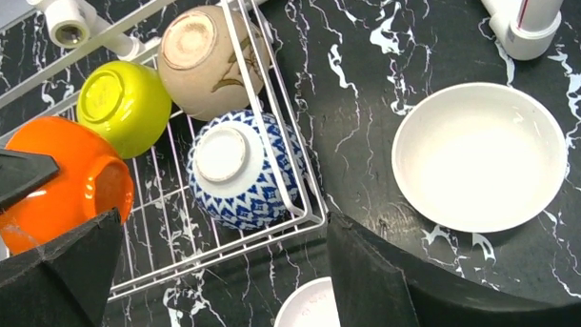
Q1. Along the tool's pointing axis, how far past the tip is the glossy yellow-green round bowl @ [125, 102] (m)?
A1. approx. 0.248 m

Q2. How far from the tips of my gripper is the white bowl @ [478, 155] (m)?
A2. approx. 0.290 m

Q3. The glossy yellow-green round bowl @ [125, 102]: left or right of the hand?
A3. left

Q4. Tell me which is closer to the gripper: the orange bowl @ [89, 189] or the rack @ [178, 243].
A4. the orange bowl

